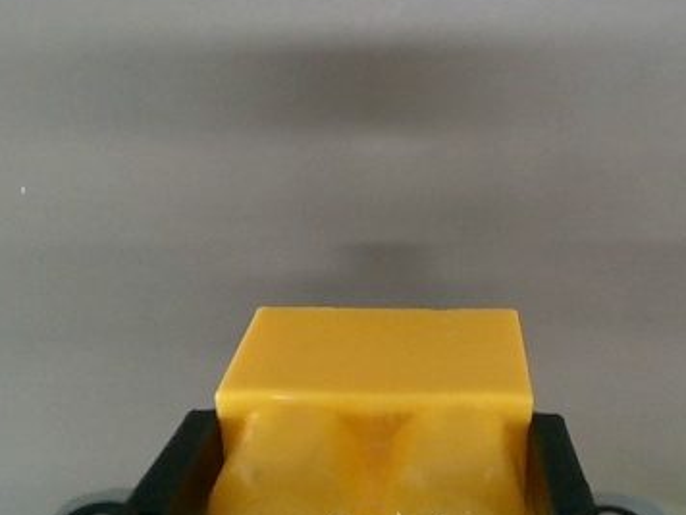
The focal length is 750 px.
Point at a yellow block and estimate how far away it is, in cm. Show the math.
Location: (363, 415)
Edge pixels: (225, 441), (525, 445)
Apparent size = sqrt((525 - 225)^2 + (445 - 441)^2) = 300 px
True size ≈ 5.8 cm
Depth = focal length * true size / apparent size = 750 * 5.8 / 300 = 14.5 cm
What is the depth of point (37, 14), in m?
0.24
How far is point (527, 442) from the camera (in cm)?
14.3
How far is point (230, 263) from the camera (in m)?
0.27
